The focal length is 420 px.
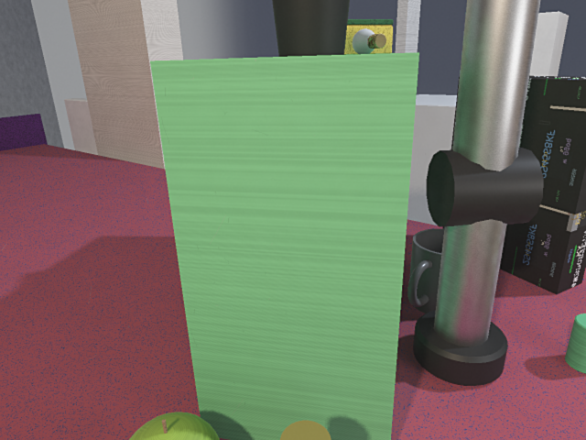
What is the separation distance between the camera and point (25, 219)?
89.2cm

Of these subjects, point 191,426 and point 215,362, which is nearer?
point 191,426

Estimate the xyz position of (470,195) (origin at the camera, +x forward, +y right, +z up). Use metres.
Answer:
(0.348, 0.146, 0.020)

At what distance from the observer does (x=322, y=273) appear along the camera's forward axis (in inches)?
11.21

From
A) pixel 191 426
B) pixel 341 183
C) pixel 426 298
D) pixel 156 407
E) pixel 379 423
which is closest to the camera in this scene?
pixel 341 183

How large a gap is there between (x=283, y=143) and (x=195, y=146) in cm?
5.8

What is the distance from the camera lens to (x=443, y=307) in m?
0.415

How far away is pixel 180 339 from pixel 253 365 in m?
0.196

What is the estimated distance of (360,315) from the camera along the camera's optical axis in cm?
29.1

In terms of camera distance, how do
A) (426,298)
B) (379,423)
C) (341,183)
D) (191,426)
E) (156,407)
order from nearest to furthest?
(341,183)
(191,426)
(379,423)
(156,407)
(426,298)

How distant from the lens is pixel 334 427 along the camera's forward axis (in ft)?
1.089

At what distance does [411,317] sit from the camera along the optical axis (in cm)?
52.0

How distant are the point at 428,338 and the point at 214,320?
229 millimetres

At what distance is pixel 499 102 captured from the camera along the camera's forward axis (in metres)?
0.332

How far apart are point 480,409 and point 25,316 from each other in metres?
0.546

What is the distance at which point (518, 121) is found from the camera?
0.341m

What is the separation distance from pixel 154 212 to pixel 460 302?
69.5 cm

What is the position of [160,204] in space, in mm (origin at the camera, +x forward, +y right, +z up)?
(958, -301, 34)

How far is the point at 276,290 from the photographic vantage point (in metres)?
0.297

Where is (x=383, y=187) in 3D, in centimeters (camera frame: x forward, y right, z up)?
(25.5, 5.5, 2.0)

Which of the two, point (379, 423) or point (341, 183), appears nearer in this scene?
point (341, 183)

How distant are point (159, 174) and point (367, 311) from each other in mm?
1042
